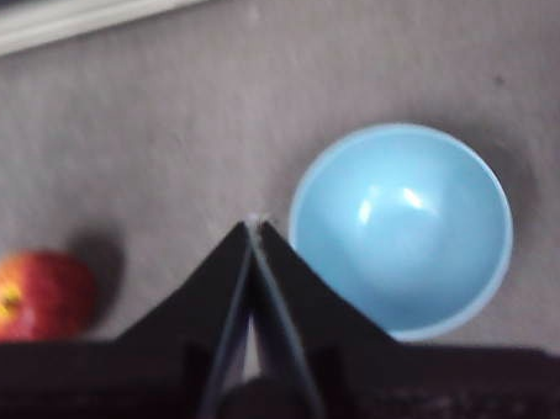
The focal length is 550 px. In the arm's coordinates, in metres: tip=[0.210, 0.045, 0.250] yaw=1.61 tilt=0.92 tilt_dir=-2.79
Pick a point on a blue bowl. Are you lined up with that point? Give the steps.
Blue bowl: pixel (400, 216)
Where the gripper would land if it went straight down: (404, 351)
Offset right in the picture ~ 0.009 m
Offset up in the picture ~ 0.078 m
Picture right, in the arm's axes = (cos(yaw), sin(yaw)) = (cos(1.61), sin(1.61)) = (-0.039, 0.999)
Picture up, in the arm's axes = (-sin(yaw), cos(yaw)) = (-0.999, -0.039)
Move = offset right * picture right + offset up * picture up = 0.009 * (-0.039, 0.999) + 0.078 * (-0.999, -0.039) = (-0.078, 0.006) m
New position = tip + move = (0.210, 0.045) + (-0.078, 0.006) = (0.132, 0.051) m
Distance to move = sqrt((-0.078)**2 + 0.006**2) = 0.078 m
Lined up (within 0.02 m)? 0.078 >= 0.02, so no
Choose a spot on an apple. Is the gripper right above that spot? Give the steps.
Apple: pixel (38, 292)
Where the gripper would land if it went straight down: (404, 351)
Offset right in the picture ~ -0.234 m
Offset up in the picture ~ 0.039 m
Picture right, in the arm's axes = (cos(yaw), sin(yaw)) = (cos(1.61), sin(1.61)) = (-0.039, 0.999)
Picture up, in the arm's axes = (-sin(yaw), cos(yaw)) = (-0.999, -0.039)
Move = offset right * picture right + offset up * picture up = -0.234 * (-0.039, 0.999) + 0.039 * (-0.999, -0.039) = (-0.030, -0.235) m
New position = tip + move = (0.210, 0.045) + (-0.030, -0.235) = (0.180, -0.190) m
Distance to move = sqrt((-0.030)**2 + (-0.235)**2) = 0.237 m
Lined up (within 0.02 m)? 0.237 >= 0.02, so no
